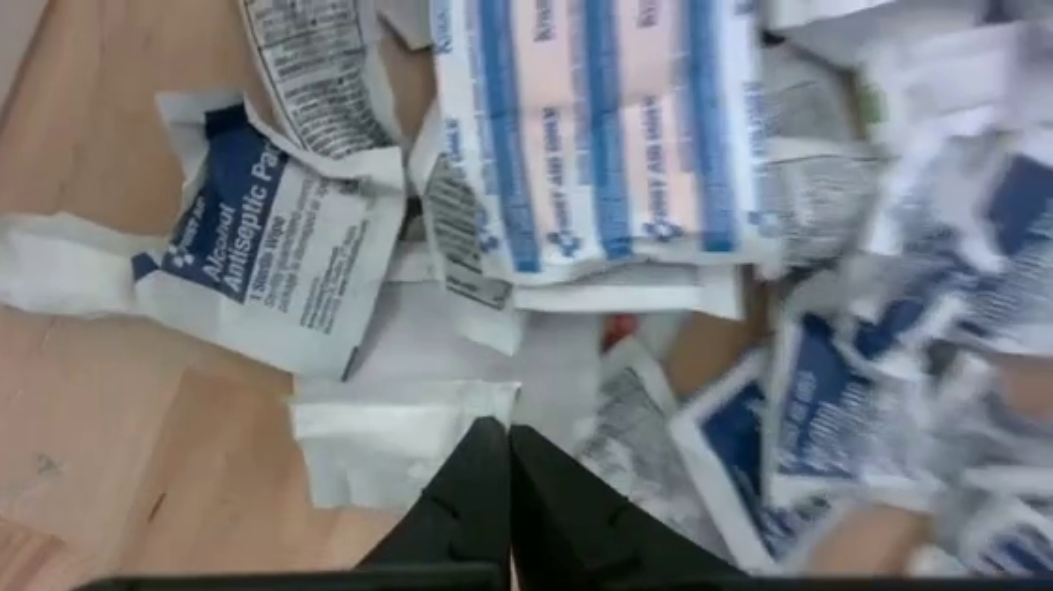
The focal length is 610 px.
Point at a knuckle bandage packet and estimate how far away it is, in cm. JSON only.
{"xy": [599, 92], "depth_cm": 10.7}
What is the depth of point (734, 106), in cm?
10.5
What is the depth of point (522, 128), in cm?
11.0
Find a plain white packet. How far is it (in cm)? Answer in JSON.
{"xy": [380, 432], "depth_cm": 13.1}
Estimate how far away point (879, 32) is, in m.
0.12
